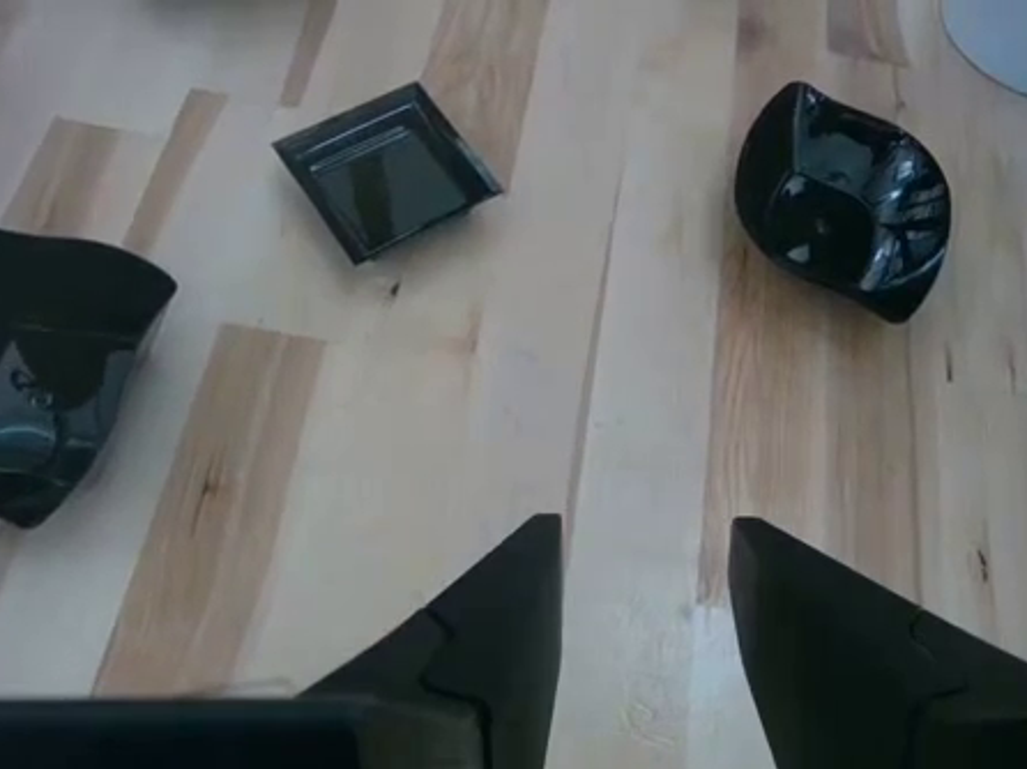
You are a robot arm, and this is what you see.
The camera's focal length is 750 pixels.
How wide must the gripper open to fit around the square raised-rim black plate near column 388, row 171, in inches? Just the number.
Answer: 2.4
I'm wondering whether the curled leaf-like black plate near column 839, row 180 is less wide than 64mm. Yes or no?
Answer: No.
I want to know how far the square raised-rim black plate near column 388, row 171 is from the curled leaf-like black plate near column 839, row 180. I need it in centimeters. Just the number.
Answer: 17.6
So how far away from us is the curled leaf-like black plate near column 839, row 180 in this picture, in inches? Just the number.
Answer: 11.6
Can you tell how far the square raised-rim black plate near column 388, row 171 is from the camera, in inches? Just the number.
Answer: 11.2
